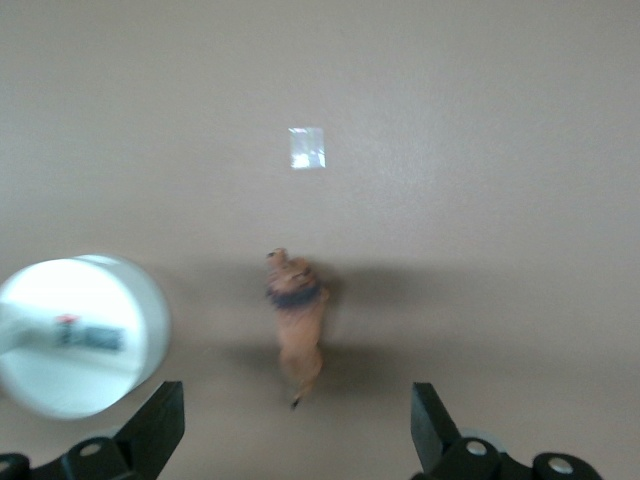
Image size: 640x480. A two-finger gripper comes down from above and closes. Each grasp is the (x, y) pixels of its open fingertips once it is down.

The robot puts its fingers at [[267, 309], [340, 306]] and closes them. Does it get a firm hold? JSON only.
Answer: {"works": true}

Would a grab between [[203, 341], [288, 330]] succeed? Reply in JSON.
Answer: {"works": false, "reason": "finger_hits_object"}

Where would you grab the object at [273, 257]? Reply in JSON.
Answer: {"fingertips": [[267, 320], [340, 314]]}

